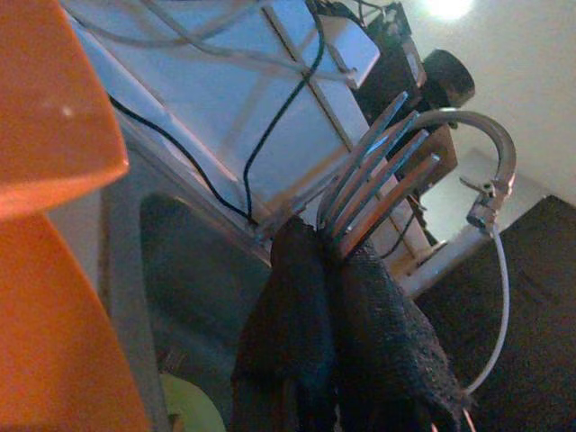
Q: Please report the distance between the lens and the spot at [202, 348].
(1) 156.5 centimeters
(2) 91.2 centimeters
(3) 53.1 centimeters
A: 3
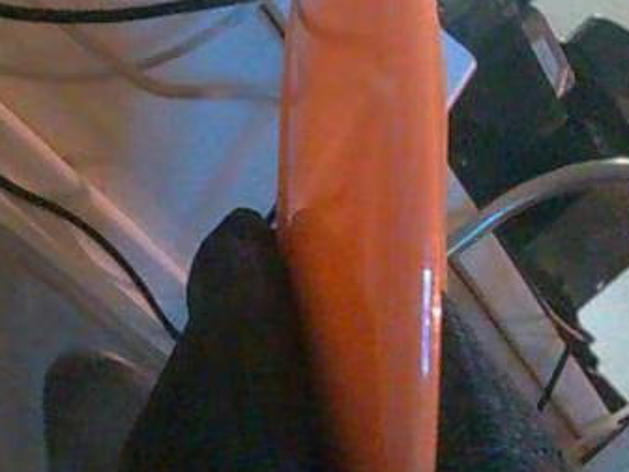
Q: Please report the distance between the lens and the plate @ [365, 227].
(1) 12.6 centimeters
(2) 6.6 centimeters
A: 2
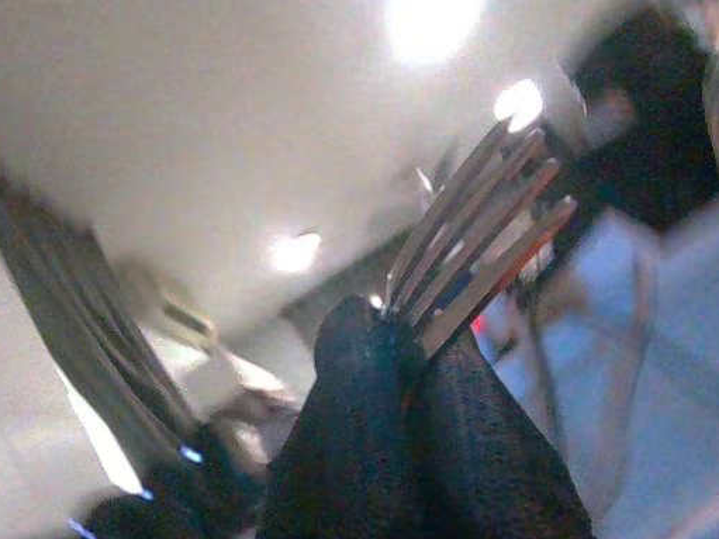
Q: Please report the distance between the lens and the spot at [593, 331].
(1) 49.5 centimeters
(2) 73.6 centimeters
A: 1
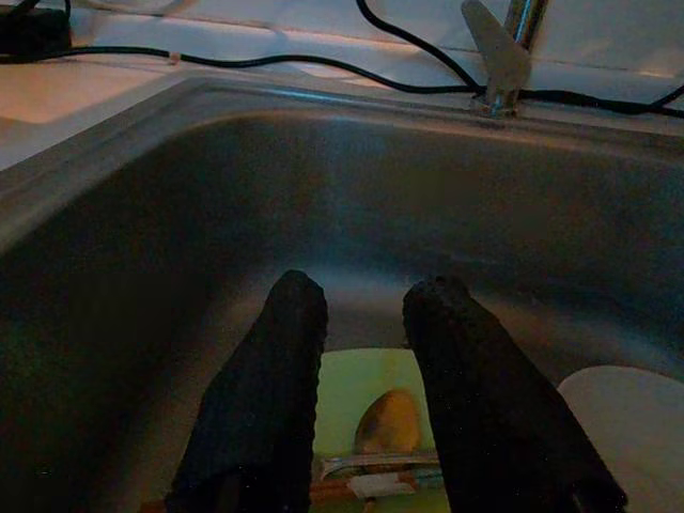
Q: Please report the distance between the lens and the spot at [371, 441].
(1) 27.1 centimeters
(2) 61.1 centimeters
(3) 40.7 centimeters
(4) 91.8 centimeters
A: 1
